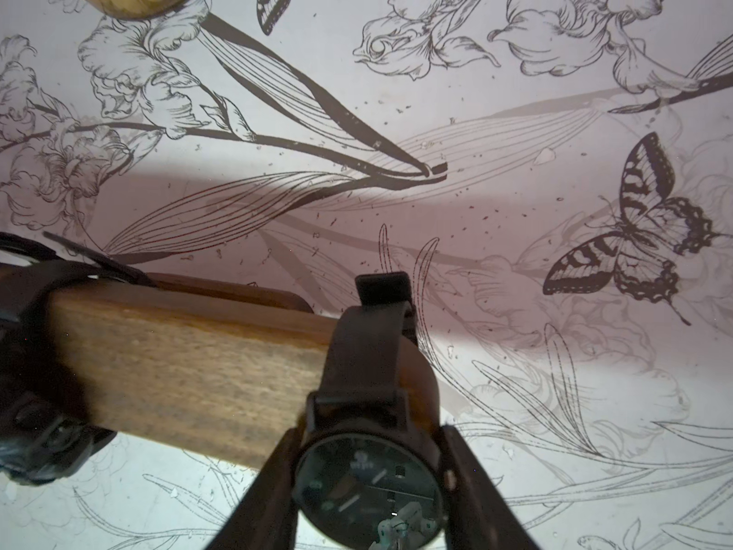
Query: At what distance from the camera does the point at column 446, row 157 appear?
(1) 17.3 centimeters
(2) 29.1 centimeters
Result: 1
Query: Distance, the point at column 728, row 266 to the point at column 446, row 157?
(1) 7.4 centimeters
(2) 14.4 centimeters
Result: 2
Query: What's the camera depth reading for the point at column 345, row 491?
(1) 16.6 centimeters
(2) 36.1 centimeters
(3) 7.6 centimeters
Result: 3
